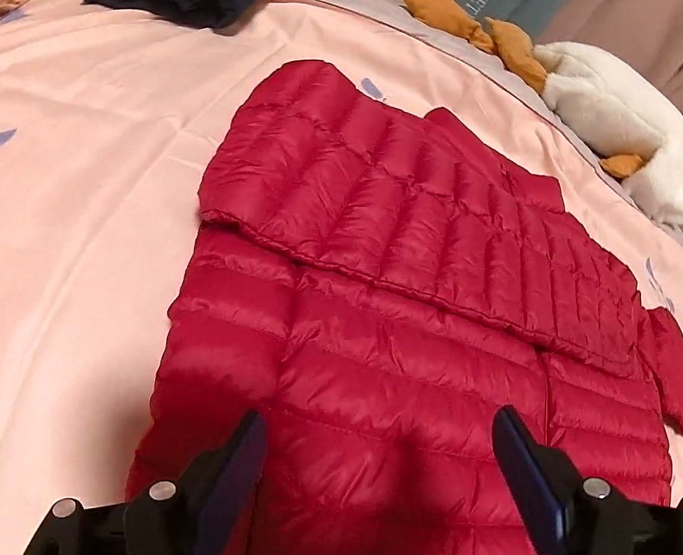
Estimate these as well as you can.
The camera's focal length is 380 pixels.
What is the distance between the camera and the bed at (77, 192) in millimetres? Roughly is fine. about 208 millimetres
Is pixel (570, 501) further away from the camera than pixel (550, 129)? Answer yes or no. no
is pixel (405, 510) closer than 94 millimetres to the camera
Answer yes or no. no
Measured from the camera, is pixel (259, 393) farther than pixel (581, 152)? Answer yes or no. no
